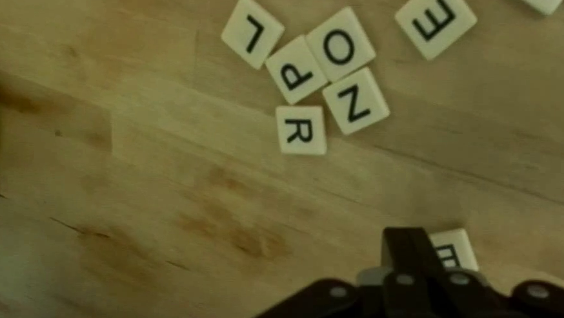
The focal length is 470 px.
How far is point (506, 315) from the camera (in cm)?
10.3
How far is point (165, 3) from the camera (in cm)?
18.2
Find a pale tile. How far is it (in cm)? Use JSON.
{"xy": [354, 97], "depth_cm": 16.7}
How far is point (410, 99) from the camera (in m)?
0.164
